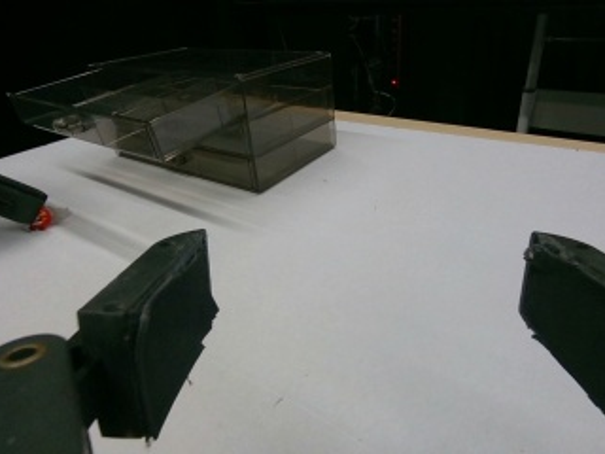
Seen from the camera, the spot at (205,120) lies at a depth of 327 mm.
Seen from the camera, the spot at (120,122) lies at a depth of 304 mm.
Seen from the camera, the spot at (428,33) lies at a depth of 1658 mm.
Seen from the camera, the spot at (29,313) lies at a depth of 270 mm.
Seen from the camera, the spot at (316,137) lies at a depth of 425 mm.
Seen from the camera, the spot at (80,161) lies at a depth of 505 mm.
